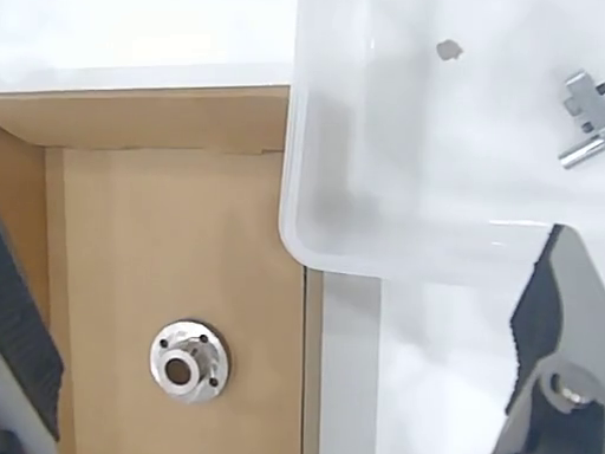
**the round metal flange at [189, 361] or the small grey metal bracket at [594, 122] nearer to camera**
small grey metal bracket

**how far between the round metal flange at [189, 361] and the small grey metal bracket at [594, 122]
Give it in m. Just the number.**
0.266

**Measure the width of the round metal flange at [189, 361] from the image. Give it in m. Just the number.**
0.054

